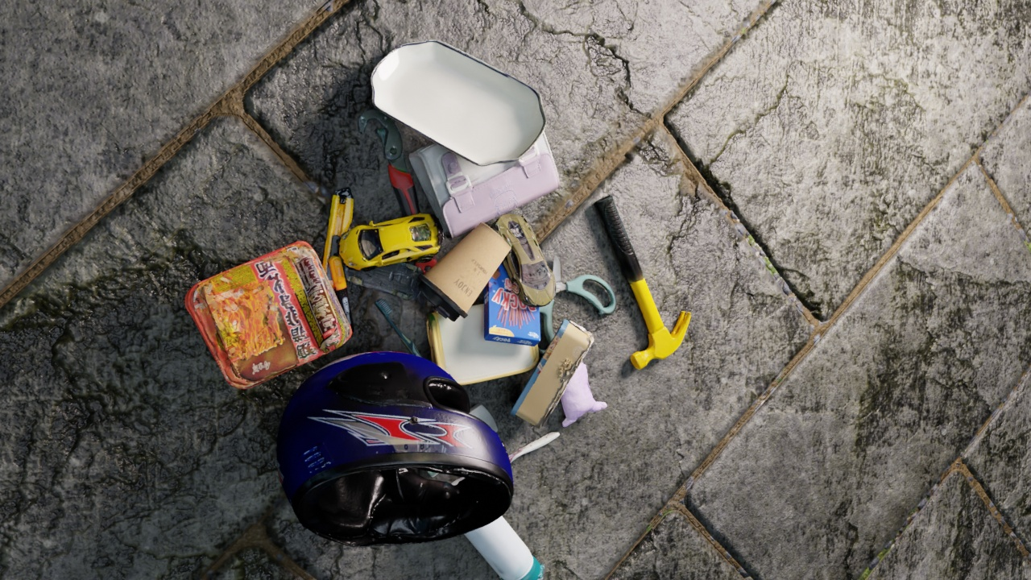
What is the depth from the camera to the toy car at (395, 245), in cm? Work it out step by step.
Edges: (338, 253), (440, 232)
Real size parallel to the image plane: about 15.3 cm
Size in the image = sqrt((440 - 338)^2 + (253 - 232)^2) = 104 px
Focal length: about 740 px
Distance = focal length * real size / size in the image = 740 * 15.3 / 104 = 108.9 cm
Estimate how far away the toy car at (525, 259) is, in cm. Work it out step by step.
Edges: (503, 214), (545, 305)
Real size parallel to the image plane: about 15.6 cm
Size in the image = sqrt((545 - 503)^2 + (305 - 214)^2) = 100 px
Distance = focal length * real size / size in the image = 740 * 15.6 / 100 = 115.4 cm
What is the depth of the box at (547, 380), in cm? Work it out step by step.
Edges: (581, 326), (526, 421)
Real size parallel to the image plane: about 17.5 cm
Size in the image = sqrt((581 - 526)^2 + (421 - 326)^2) = 110 px
Distance = focal length * real size / size in the image = 740 * 17.5 / 110 = 117.7 cm
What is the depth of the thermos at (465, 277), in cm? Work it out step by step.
Edges: (503, 236), (434, 306)
Real size parallel to the image plane: about 14.6 cm
Size in the image = sqrt((503 - 434)^2 + (306 - 236)^2) = 98 px
Distance = focal length * real size / size in the image = 740 * 14.6 / 98 = 110.2 cm
